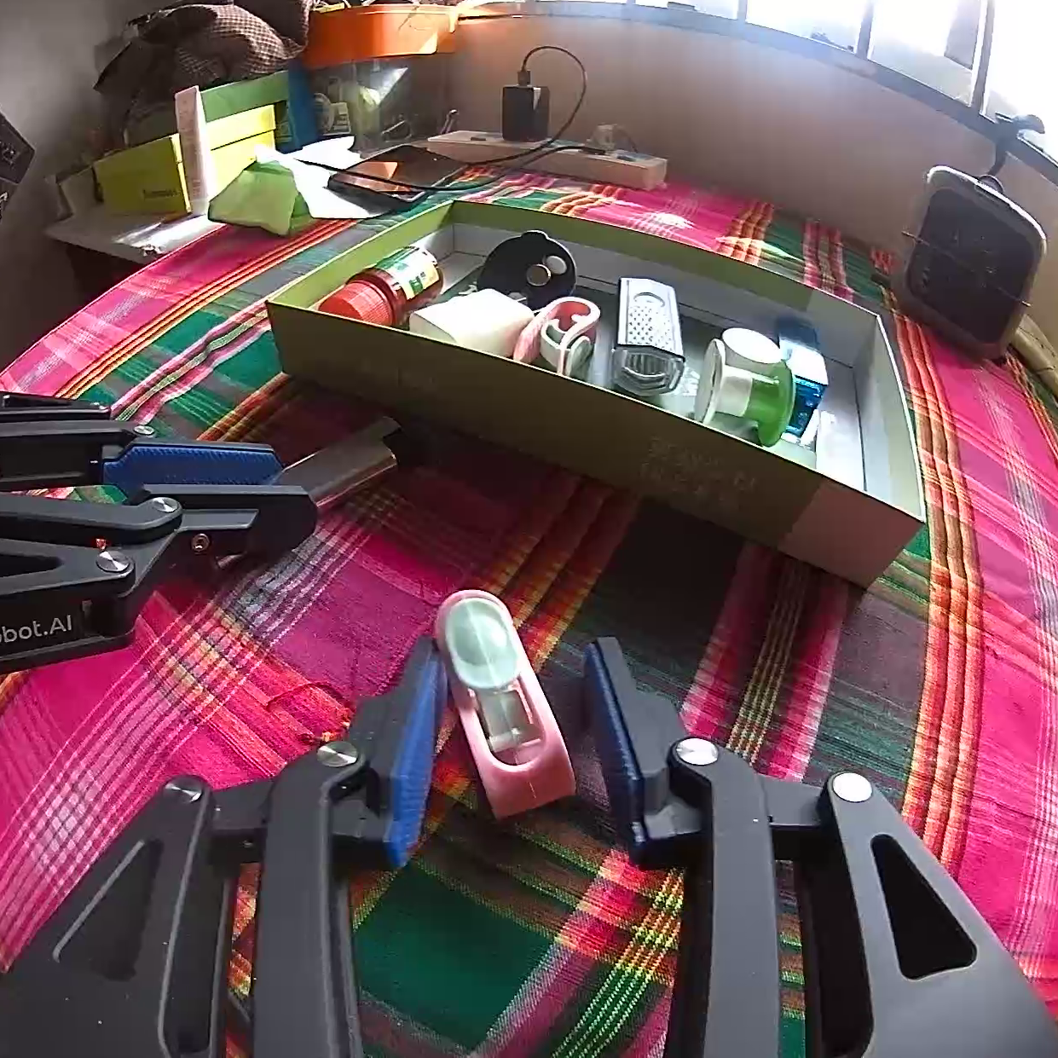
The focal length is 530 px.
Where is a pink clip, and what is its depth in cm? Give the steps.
Location: (515, 740)
Edge pixels: (458, 713), (539, 685)
Apparent size = √((539 - 458)² + (713 - 685)²) = 86 px
Physical size ≈ 1.7 cm
Depth = focal length × physical size / apparent size = 530 × 1.7 / 86 = 10.5 cm
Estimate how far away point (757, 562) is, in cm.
14.8
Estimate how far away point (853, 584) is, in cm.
14.2
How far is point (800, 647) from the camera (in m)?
0.130
